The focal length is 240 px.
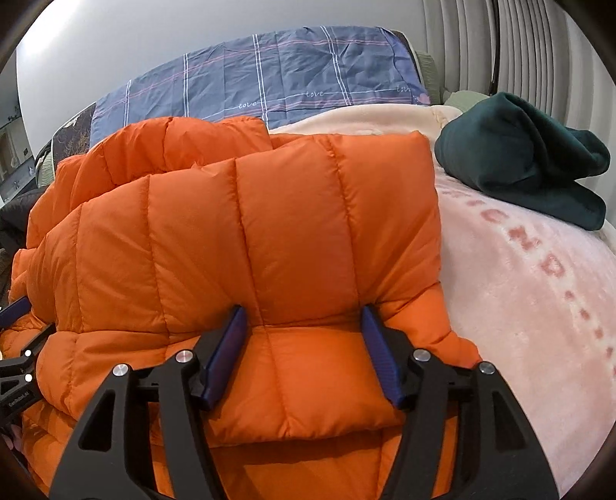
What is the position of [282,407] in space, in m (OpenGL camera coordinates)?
(-0.009, -0.057, -0.072)

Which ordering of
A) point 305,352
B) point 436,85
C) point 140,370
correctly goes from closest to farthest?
point 140,370
point 305,352
point 436,85

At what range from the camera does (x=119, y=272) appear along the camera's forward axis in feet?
0.328

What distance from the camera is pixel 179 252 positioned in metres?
0.105

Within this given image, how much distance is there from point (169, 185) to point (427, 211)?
0.134 m

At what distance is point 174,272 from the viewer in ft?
0.348

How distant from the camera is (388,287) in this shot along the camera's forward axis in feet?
0.359

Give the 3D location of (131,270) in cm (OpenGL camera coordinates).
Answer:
(-9.4, -1.1, -10.2)

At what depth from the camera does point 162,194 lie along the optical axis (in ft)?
0.345

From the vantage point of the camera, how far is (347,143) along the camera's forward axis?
10.8cm

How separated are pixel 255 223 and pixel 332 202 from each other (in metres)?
0.036

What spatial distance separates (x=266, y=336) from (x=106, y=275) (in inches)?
3.84

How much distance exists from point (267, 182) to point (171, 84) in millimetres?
1026

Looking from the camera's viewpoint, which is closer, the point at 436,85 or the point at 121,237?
the point at 121,237

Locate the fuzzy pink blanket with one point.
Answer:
(539, 308)

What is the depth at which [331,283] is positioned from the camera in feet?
0.364

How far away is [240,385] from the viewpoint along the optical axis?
78 mm

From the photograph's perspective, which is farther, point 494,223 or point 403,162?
point 494,223
